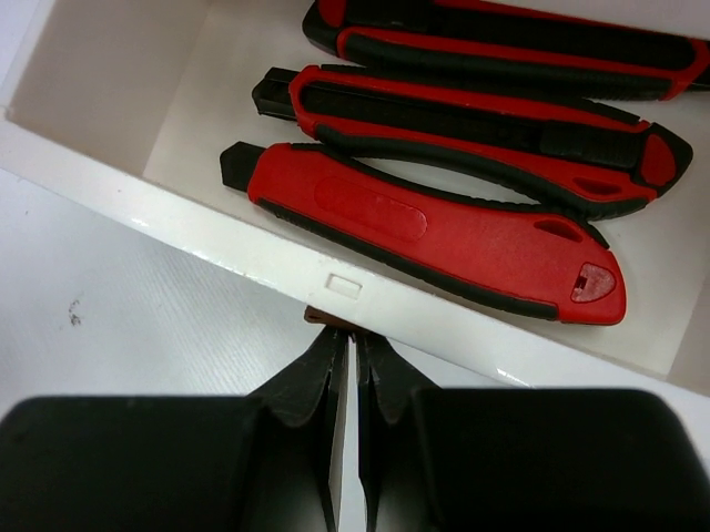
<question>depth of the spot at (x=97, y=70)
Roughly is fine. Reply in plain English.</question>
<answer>The camera is 0.17 m from the spot at (x=97, y=70).</answer>
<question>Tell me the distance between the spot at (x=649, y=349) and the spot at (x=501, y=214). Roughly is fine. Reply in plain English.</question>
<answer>Roughly 0.07 m in a straight line.</answer>
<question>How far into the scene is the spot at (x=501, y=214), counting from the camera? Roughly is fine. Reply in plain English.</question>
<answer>I'd estimate 0.15 m.</answer>
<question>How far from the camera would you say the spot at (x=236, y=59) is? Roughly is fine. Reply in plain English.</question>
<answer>Looks like 0.19 m.</answer>
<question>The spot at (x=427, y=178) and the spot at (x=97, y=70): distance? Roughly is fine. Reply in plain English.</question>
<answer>Looks like 0.14 m.</answer>
